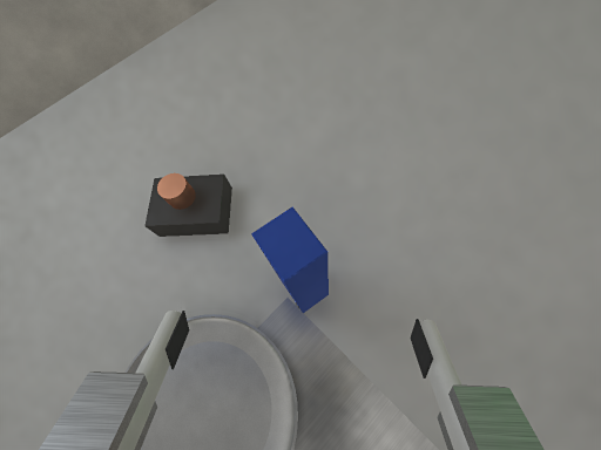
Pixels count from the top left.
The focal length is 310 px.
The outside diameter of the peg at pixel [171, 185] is 2.8 cm.
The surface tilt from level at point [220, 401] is 0°.
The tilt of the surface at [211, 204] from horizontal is 0°.
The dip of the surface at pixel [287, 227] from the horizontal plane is 0°.
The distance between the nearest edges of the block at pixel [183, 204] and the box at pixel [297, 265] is 8.1 cm.
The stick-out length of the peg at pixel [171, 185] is 2.4 cm.
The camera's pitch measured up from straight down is 23°.
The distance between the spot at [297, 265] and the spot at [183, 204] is 18.2 cm.
